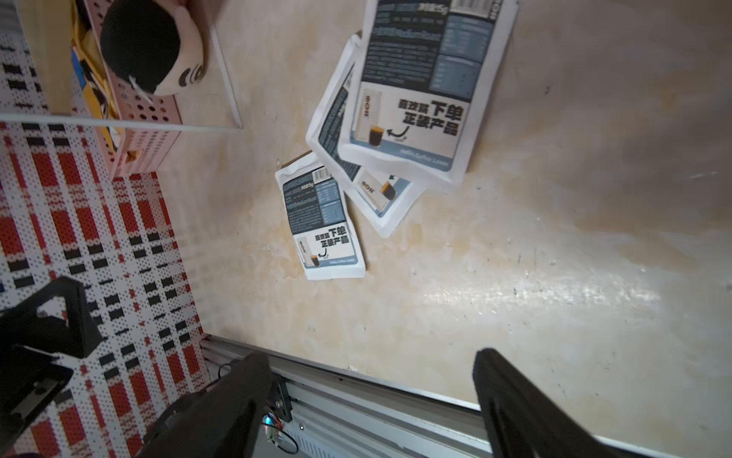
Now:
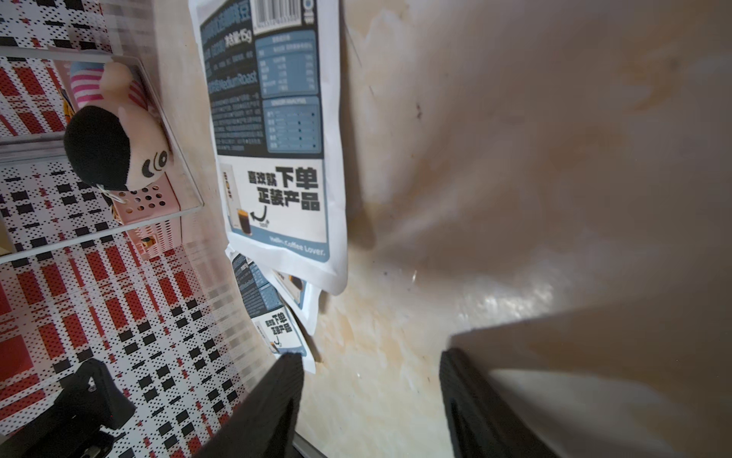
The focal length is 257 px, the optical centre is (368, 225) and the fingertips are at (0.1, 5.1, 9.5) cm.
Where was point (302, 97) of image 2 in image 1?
[471, 61]
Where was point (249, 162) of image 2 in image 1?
[405, 92]
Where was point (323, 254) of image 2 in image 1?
[447, 166]
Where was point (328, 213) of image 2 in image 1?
[461, 139]
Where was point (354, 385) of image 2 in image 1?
[403, 282]
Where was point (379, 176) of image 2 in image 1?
[502, 122]
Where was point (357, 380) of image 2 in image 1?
[410, 277]
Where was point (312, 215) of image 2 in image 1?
[449, 138]
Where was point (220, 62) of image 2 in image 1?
[405, 17]
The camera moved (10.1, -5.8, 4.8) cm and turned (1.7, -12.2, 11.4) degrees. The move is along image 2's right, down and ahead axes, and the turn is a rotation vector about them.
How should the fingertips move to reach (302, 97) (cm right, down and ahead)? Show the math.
Same point in image 1: (471, 61)
Lens distortion: small
With the camera's turn undone = (471, 61) rotated by (-1.7, 12.2, -11.4) degrees = (499, 32)
Parallax in x = 499 − 302 = 197 px
Pixels from centre = 499 − 368 = 131 px
Depth = (focal length × move right − pixels from centre × move ahead) ÷ parallax = (257 × 10.1 − 131 × 4.8) ÷ 197 = (2595.7 − 628.8) ÷ 197 = 1966.9 ÷ 197 = 10.0 cm
Right of the camera ≈ -2.6 cm
Down from the camera ≈ -4.6 cm
Offset = (right, down, depth) − fingertips = (-2.6, -4.6, 10.0) − (0.1, 5.1, 9.5) = (-2.7, -9.7, 0.5) cm
Between the fingers? no
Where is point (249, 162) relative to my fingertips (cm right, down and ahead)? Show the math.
Same point in image 1: (405, 92)
Lens distortion: small
With the camera's turn undone = (405, 92) rotated by (-1.7, 12.2, -11.4) degrees = (434, 86)
Parallax in x = 434 − 249 = 185 px
Pixels from centre = 434 − 368 = 66 px
Depth = (focal length × move right − pixels from centre × move ahead) ÷ parallax = (257 × 10.1 − 66 × 4.8) ÷ 185 = (2595.7 − 316.8) ÷ 185 = 2278.9 ÷ 185 = 12.3 cm
Right of the camera ≈ -5.7 cm
Down from the camera ≈ -2.8 cm
Offset = (right, down, depth) − fingertips = (-5.7, -2.8, 12.3) − (0.1, 5.1, 9.5) = (-5.8, -7.9, 2.8) cm
Between the fingers? no
